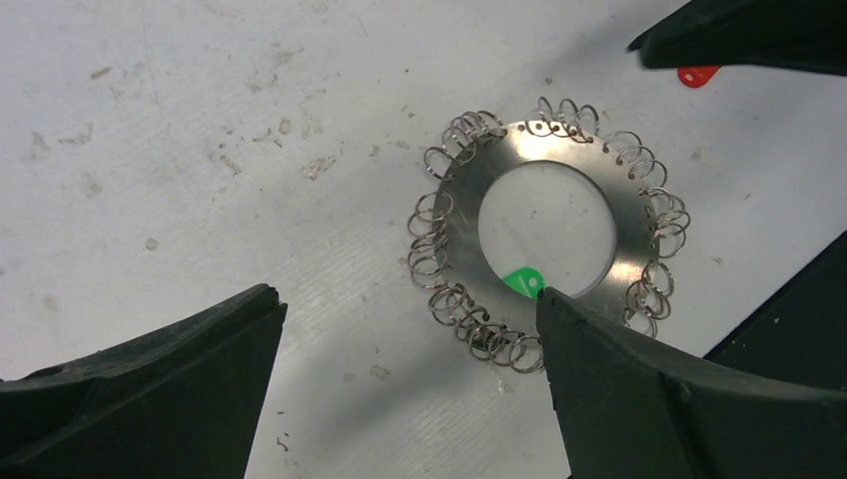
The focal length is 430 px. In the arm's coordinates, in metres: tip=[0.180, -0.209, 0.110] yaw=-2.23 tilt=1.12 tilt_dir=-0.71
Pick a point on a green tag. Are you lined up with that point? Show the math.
Green tag: at (524, 279)
Going straight down, the gripper lands at: (395, 314)
Gap right in the picture ≈ 0.076 m
Gap up in the picture ≈ 0.021 m
Picture right, in the arm's axes = (cos(yaw), sin(yaw)) = (cos(-2.23), sin(-2.23)) = (-0.612, -0.790)
Picture up, in the arm's axes = (-sin(yaw), cos(yaw)) = (0.790, -0.612)
Move = gap right * picture right + gap up * picture up = 0.076 * (-0.612, -0.790) + 0.021 * (0.790, -0.612) = (-0.030, -0.073) m
Target = tip + move = (0.180, -0.209) + (-0.030, -0.073) = (0.150, -0.282) m
Distance to move = sqrt((-0.030)^2 + (-0.073)^2) = 0.079 m
Lined up (within 0.02 m)? 0.079 >= 0.02, so no
